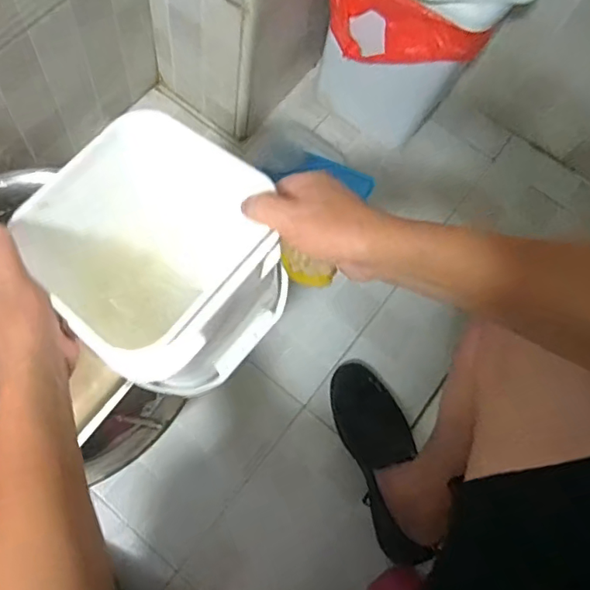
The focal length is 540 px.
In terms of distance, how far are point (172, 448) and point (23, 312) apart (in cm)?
43.7

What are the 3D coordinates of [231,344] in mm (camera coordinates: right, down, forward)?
(-71, 52, 562)

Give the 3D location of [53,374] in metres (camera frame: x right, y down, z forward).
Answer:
(-0.192, 0.062, 0.402)

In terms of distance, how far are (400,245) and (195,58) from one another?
0.653 m

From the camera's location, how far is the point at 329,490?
0.818 m

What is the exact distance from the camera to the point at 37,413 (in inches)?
14.98

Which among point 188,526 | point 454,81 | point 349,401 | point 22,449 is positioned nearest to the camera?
point 22,449

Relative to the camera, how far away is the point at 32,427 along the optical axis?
1.229 feet

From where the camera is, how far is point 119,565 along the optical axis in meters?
0.736

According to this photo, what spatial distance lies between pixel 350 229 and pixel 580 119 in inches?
30.82

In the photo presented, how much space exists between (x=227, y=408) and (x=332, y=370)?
0.179 m

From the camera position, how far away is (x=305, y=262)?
457 millimetres

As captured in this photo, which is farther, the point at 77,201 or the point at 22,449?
the point at 77,201

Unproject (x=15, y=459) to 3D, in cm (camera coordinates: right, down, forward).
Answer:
(-20.0, 11.6, 36.1)

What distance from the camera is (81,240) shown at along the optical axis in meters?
0.547

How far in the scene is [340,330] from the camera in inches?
35.03

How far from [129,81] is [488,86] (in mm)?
651

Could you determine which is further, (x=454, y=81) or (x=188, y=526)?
(x=454, y=81)

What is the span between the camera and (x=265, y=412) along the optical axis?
82.4 centimetres

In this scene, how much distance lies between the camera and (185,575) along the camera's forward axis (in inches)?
29.27

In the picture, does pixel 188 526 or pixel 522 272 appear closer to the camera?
pixel 522 272

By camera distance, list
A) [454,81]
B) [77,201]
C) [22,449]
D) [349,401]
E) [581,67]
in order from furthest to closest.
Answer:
[454,81], [581,67], [349,401], [77,201], [22,449]

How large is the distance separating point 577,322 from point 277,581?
58.3cm
